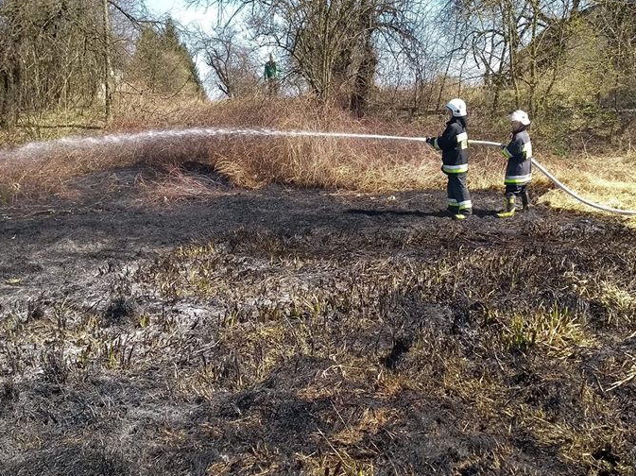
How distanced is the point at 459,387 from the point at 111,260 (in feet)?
12.8

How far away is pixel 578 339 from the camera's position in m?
4.04

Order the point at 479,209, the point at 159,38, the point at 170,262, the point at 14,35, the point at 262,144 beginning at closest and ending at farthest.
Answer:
the point at 170,262 < the point at 479,209 < the point at 262,144 < the point at 14,35 < the point at 159,38

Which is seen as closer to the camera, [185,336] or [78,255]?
[185,336]

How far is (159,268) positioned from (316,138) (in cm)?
509

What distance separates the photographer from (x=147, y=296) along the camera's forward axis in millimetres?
5170

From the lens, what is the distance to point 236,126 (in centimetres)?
1148

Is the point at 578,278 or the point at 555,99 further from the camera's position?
the point at 555,99

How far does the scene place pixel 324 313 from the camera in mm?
4717

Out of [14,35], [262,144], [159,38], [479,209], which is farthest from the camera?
[159,38]

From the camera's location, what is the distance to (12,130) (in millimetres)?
12751

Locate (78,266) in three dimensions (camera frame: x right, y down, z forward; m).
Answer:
(-2.22, 0.27, 5.96)

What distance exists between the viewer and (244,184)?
1032 cm

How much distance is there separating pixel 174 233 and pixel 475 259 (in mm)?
3426

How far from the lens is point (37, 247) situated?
6.62m

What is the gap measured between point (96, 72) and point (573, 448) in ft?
48.1

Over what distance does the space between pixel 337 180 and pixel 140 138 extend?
4086mm

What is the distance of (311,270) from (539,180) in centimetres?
516

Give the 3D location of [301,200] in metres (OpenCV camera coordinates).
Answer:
(-0.23, -0.54, 9.08)

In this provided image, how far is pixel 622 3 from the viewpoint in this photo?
1374 cm

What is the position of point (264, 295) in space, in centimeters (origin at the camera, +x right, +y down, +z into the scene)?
(-44, 47, 515)

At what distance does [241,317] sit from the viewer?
4681 mm

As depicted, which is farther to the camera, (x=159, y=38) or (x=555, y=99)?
(x=159, y=38)
